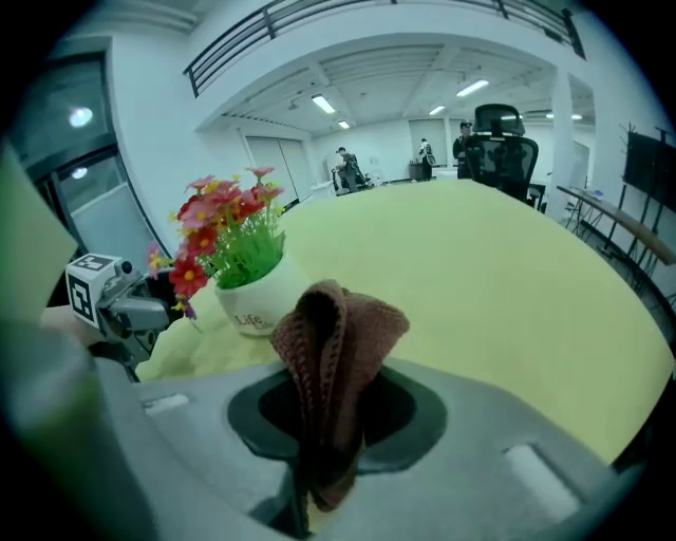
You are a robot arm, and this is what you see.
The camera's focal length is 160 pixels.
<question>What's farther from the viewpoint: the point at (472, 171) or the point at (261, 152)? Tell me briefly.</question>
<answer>Farther: the point at (261, 152)</answer>
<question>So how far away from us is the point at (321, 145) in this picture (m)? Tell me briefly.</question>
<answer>Looks like 5.45 m.</answer>
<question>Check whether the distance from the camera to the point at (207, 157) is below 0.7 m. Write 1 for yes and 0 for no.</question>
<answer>0</answer>
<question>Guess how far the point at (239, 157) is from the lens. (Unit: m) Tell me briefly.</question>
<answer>Roughly 2.45 m.</answer>
